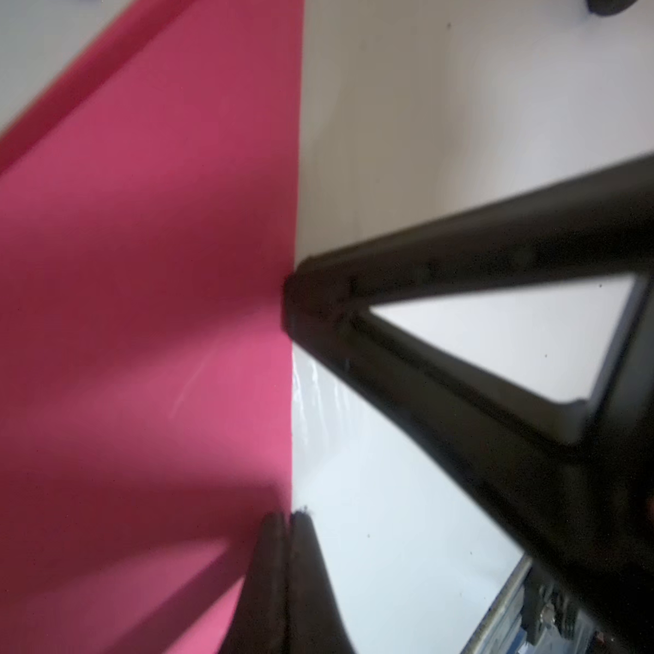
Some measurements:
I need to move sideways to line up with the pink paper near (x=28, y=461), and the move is 2 in left.
